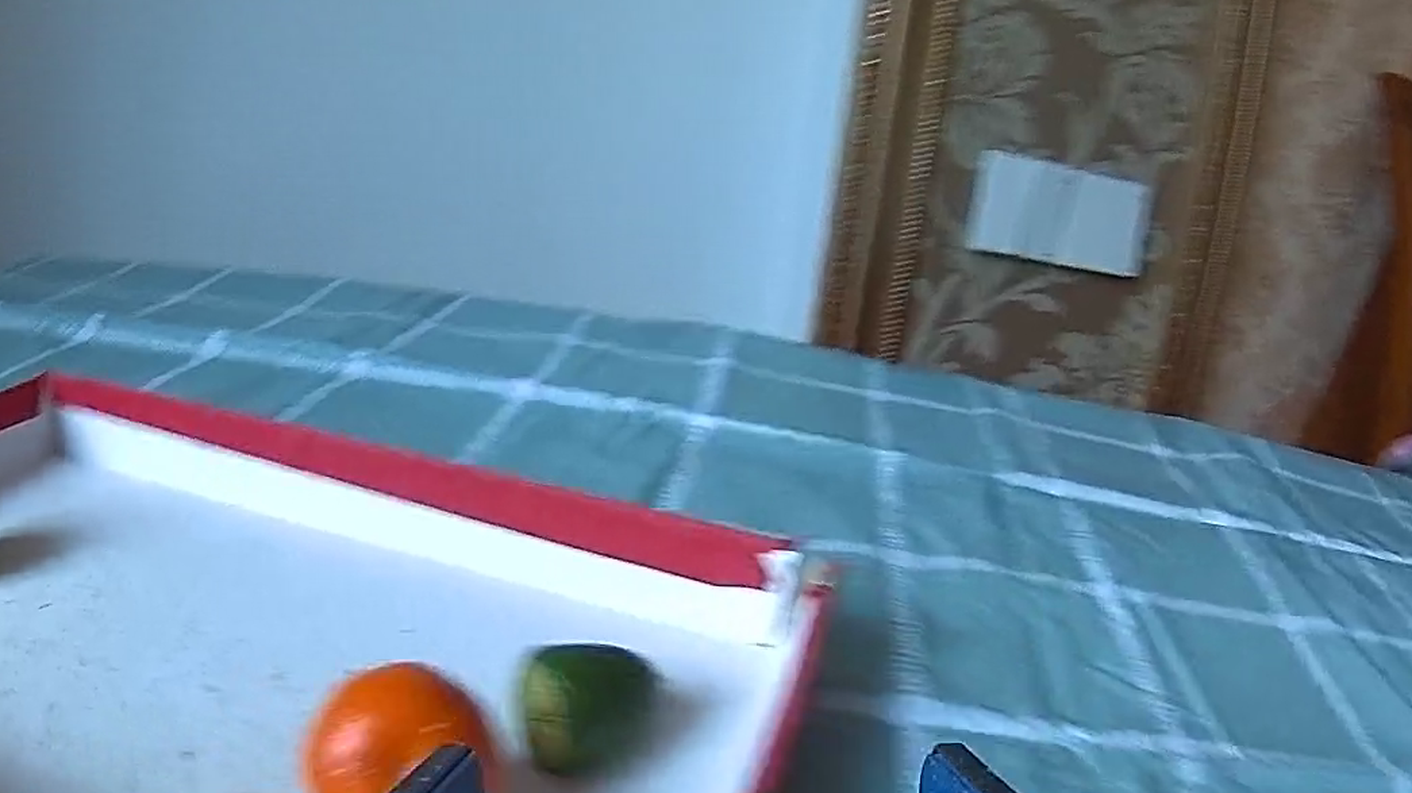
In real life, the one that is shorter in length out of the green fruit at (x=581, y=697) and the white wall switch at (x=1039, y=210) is the green fruit.
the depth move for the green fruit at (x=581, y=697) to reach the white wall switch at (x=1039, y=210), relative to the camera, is farther
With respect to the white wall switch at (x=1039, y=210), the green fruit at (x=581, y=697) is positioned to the left in the frame.
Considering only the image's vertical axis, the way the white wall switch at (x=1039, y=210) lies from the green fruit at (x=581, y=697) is up.
